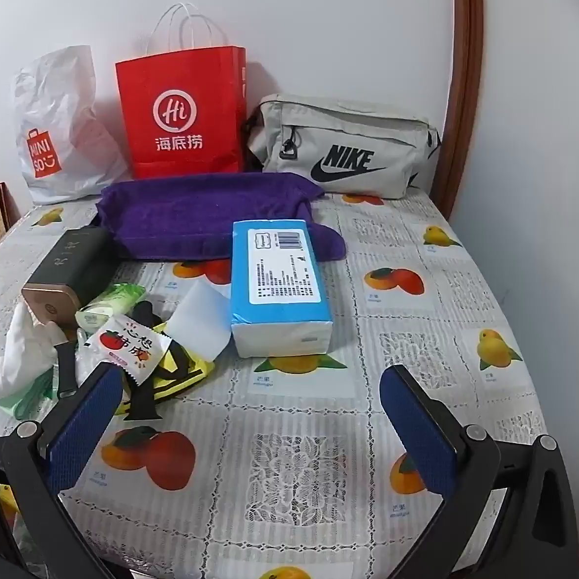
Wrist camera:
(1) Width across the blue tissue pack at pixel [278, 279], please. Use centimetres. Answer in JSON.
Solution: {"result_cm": 8.7}
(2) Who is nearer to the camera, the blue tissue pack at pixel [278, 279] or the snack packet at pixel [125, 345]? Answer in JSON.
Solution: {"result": "snack packet"}
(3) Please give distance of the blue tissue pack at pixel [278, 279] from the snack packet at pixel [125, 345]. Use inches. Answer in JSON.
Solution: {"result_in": 6.0}
